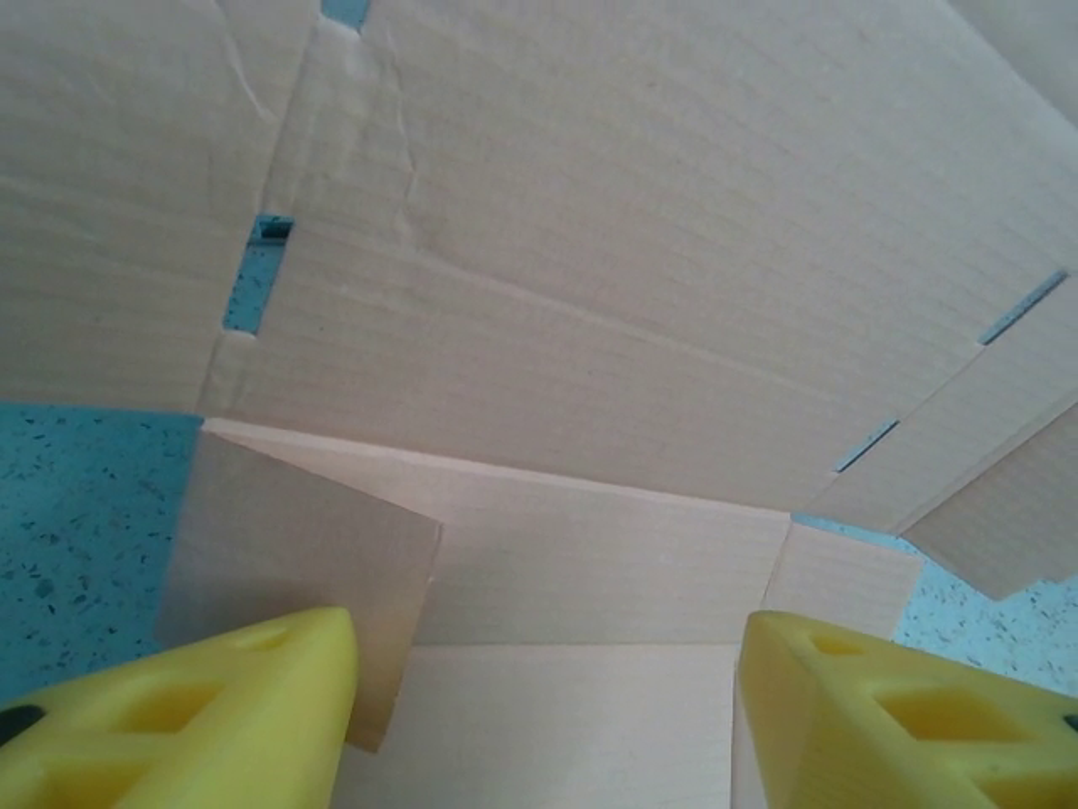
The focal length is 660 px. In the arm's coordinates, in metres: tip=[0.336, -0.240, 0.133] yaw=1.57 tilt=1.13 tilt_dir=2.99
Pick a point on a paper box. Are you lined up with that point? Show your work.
Paper box: pixel (627, 260)
Spot straight below the gripper: (493, 694)
Gap right in the image ≈ 0.000 m
Gap up in the image ≈ 0.040 m
Image right, in the arm's axes = (cos(yaw), sin(yaw)) = (cos(1.57), sin(1.57)) = (0.001, 1.000)
Image up, in the arm's axes = (-sin(yaw), cos(yaw)) = (-1.000, 0.001)
Move = gap right × image right + gap up × image up = 0.000 × (0.001, 1.000) + 0.040 × (-1.000, 0.001) = (-0.040, 0.000) m
Goal = tip + move = (0.336, -0.240) + (-0.040, 0.000) = (0.296, -0.240) m
Length of the move = √((-0.040)² + 0.000²) = 0.040 m
Lined up (within 0.02 m)? 0.040 ≥ 0.02, so no
